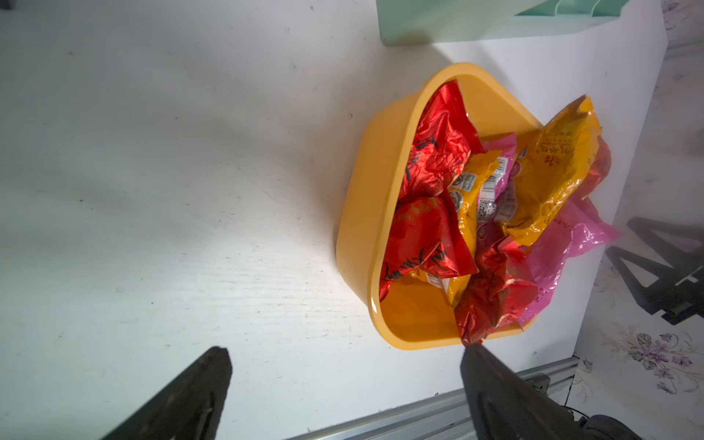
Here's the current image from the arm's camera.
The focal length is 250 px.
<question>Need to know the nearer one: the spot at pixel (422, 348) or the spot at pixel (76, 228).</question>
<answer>spot at pixel (76, 228)</answer>
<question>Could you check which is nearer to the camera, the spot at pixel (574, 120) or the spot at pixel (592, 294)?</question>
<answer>spot at pixel (574, 120)</answer>
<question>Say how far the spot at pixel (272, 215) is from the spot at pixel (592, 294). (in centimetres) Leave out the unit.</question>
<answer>84.5</answer>
